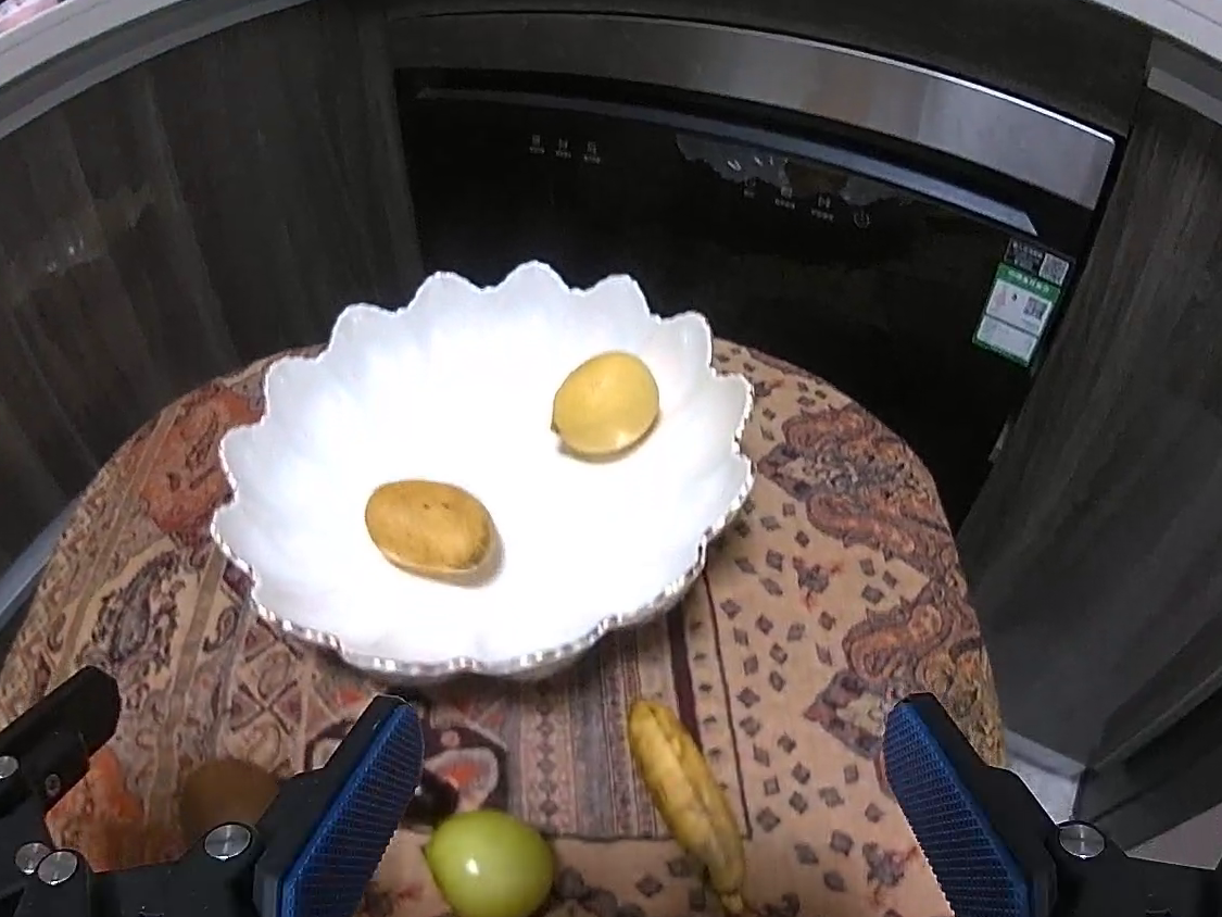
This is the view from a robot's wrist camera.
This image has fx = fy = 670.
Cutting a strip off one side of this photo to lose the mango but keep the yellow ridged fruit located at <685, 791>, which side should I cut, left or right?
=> left
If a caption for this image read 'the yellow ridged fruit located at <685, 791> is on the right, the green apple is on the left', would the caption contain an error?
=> no
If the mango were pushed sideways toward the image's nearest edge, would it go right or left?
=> left
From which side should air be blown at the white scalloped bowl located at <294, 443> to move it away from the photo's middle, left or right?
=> right
